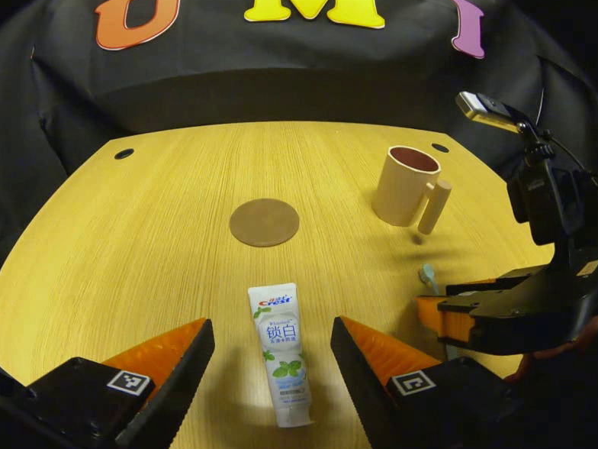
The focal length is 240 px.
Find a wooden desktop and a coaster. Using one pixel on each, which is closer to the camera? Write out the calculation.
Wooden desktop: at (135, 251), depth: about 26.4 cm
Coaster: at (263, 221), depth: about 30.0 cm
Compare the depths: 26.4 < 30.0
Closer to the camera: wooden desktop
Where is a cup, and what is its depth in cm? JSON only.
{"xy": [406, 185], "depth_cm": 24.8}
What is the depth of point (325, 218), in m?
0.308
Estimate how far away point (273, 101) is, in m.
0.545
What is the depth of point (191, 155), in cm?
44.1
